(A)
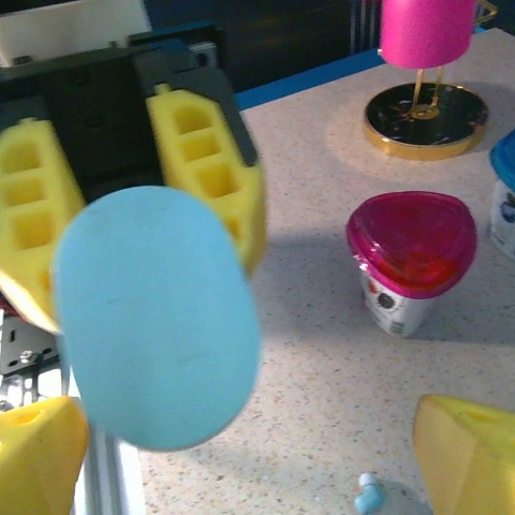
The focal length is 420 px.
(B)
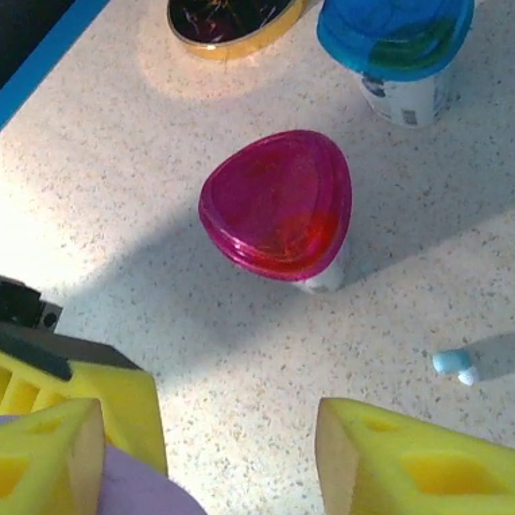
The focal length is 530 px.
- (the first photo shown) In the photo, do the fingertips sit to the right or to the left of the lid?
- left
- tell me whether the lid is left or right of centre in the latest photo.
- left
